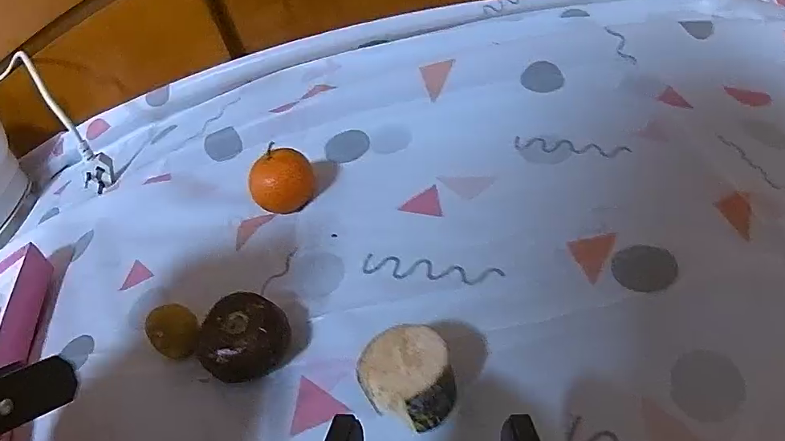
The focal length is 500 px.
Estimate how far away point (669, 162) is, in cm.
24.8
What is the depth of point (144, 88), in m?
0.428
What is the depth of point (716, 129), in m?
0.260
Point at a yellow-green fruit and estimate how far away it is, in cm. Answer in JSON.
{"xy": [172, 331], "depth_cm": 21.0}
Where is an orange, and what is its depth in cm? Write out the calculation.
Location: (281, 178)
Endpoints: (259, 206), (306, 157)
Apparent size = √((306 − 259)² + (206 − 157)²) = 68 px
True size ≈ 3.9 cm
Distance = focal length × true size ÷ apparent size = 500 × 3.9 ÷ 68 = 28.7 cm
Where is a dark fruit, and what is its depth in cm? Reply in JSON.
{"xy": [243, 334], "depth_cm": 19.4}
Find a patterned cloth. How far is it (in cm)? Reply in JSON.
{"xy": [683, 219], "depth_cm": 21.8}
